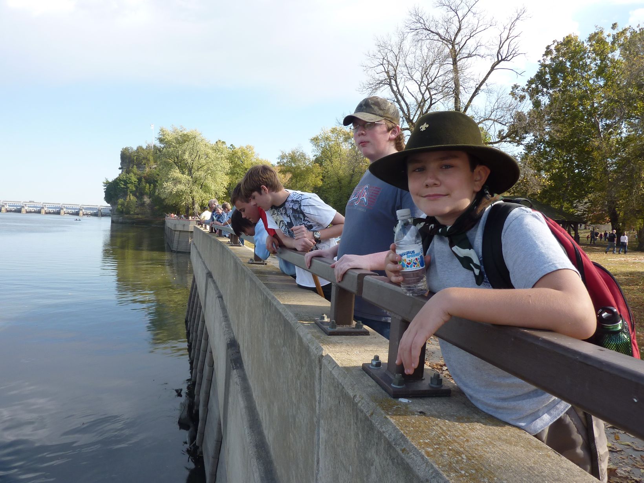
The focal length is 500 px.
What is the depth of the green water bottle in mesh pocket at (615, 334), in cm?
139.5
